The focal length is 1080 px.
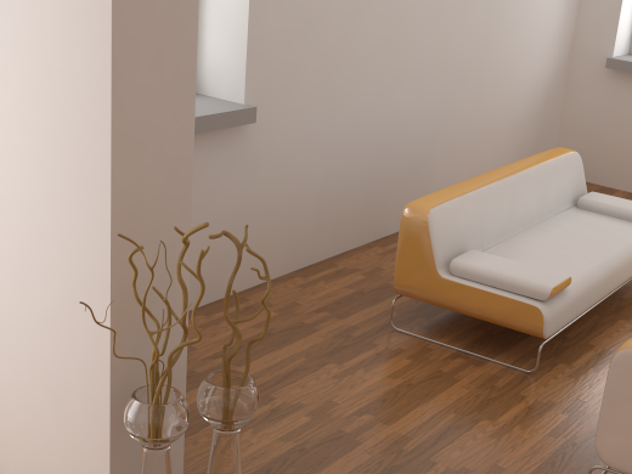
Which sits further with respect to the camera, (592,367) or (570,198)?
(570,198)

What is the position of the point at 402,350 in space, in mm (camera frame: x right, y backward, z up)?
(417, -5142, -546)

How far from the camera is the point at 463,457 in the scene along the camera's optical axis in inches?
165

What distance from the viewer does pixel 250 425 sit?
4317 mm

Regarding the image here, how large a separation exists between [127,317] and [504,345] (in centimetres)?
246

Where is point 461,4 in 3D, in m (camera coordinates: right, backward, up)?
(0.92, -6.89, 1.47)

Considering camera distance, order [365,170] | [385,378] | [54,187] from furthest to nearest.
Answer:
[365,170] > [385,378] > [54,187]

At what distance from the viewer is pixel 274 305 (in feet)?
18.3

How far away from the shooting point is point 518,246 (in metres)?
5.65

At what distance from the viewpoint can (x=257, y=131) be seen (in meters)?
5.52

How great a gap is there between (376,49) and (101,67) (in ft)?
10.8

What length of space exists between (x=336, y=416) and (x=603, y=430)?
3.77ft

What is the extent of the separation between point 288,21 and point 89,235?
252 cm

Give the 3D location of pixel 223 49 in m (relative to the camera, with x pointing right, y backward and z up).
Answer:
(-0.45, -5.39, 0.91)

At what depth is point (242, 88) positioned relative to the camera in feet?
17.6

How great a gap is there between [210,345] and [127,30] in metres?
2.21

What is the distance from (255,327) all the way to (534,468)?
66.4 inches

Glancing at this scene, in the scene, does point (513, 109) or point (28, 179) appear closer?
point (28, 179)

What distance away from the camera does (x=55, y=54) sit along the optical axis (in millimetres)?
3211

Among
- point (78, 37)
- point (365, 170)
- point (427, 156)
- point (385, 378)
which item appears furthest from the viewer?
point (427, 156)

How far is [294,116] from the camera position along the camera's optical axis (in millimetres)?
5745

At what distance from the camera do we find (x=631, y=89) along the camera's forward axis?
8.27 meters

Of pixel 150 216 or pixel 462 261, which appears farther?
pixel 462 261
